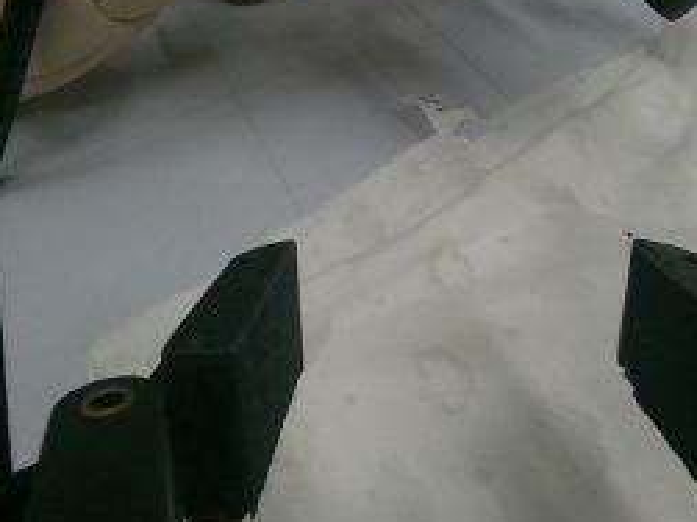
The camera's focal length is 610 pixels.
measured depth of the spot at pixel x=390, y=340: 181 mm
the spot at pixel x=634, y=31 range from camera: 239 mm
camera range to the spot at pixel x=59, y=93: 296 mm
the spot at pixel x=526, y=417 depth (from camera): 158 mm
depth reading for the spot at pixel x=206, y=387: 72 mm
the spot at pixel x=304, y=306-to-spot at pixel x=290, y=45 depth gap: 86 mm
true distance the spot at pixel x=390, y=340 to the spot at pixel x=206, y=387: 113 mm
